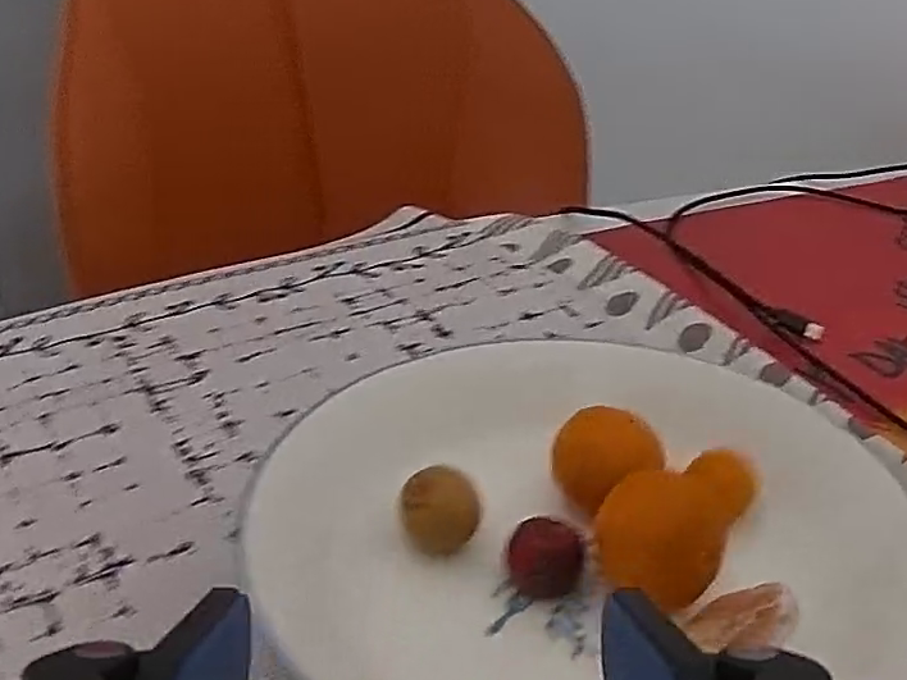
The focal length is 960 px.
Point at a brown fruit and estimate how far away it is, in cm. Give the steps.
Pixel: (437, 507)
Opposite edges: (440, 466), (440, 556)
Apparent size = 556 - 466 = 90 px
Real size ≈ 2.8 cm
Distance from the camera = focal length * real size / apparent size = 960 * 2.8 / 90 = 29.9 cm
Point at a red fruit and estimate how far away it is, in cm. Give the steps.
Pixel: (543, 558)
Opposite edges: (536, 598), (552, 519)
Apparent size = sqrt((552 - 536)^2 + (598 - 519)^2) = 81 px
Real size ≈ 2.4 cm
Distance from the camera = focal length * real size / apparent size = 960 * 2.4 / 81 = 28.4 cm
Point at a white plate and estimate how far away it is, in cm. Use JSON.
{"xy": [379, 628], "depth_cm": 26.6}
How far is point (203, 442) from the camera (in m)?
0.352
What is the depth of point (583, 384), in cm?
34.3
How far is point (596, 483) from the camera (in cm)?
29.5
